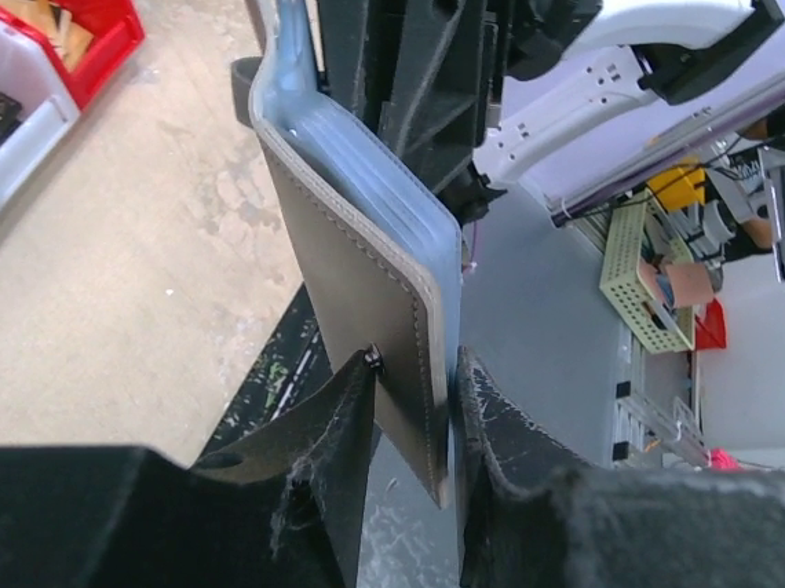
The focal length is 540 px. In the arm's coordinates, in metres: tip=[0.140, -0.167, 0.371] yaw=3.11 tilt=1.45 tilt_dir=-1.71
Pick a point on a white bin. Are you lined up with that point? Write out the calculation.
White bin: pixel (29, 79)
Spot straight below the gripper: (96, 513)
Error right in the image ≈ -0.150 m
Error up in the image ≈ 0.285 m
Image right, in the arm's axes = (cos(yaw), sin(yaw)) = (cos(3.11), sin(3.11)) = (-1.000, 0.032)
Image up, in the arm's axes = (-sin(yaw), cos(yaw)) = (-0.032, -1.000)
Move = error right × image right + error up × image up = -0.150 × (-1.000, 0.032) + 0.285 × (-0.032, -1.000) = (0.141, -0.290) m
Target = tip + move = (0.140, -0.167) + (0.141, -0.290) = (0.281, -0.457) m
Distance to move = √(0.141² + (-0.290)²) = 0.322 m
Lined up (within 0.02 m)? 0.322 ≥ 0.02, so no
